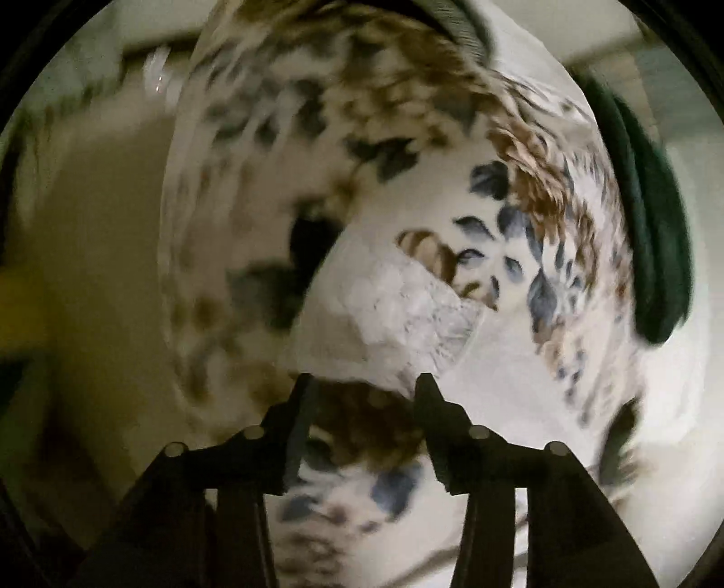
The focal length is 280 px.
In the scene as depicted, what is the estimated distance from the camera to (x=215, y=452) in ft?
0.205

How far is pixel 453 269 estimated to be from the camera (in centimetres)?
14.3

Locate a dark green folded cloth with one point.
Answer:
[652,235]

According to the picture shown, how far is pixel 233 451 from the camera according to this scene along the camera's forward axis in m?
0.065

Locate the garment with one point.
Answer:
[388,316]

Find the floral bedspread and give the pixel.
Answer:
(520,203)

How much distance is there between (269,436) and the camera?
2.87 inches
